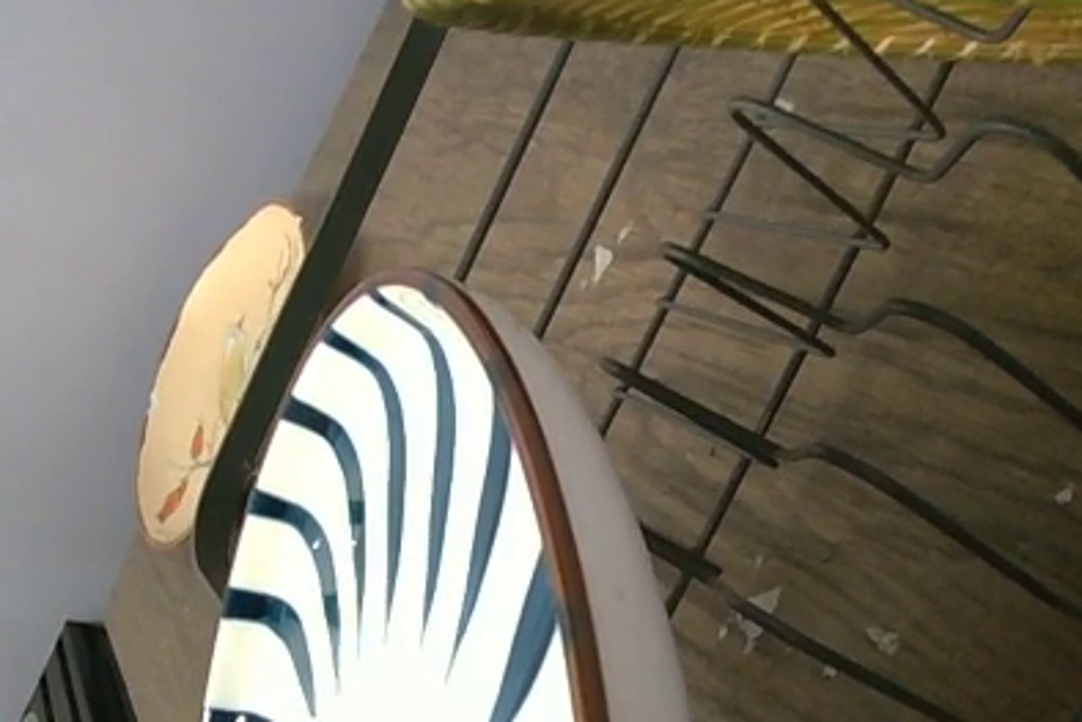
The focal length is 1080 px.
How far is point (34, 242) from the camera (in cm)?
65.4
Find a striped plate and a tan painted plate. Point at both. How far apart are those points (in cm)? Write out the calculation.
Striped plate: at (418, 715), depth: about 17.4 cm
Tan painted plate: at (237, 297), depth: about 63.2 cm
Offset across the image: about 26.0 cm
Depth offset = 63.2 - 17.4 = 45.8 cm
Straight-line distance = sqrt(offset across the image^2 + depth offset^2) = sqrt(26.0^2 + 45.8^2) = 52.7 cm
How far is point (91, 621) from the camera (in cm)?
76.0
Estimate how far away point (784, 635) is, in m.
0.273
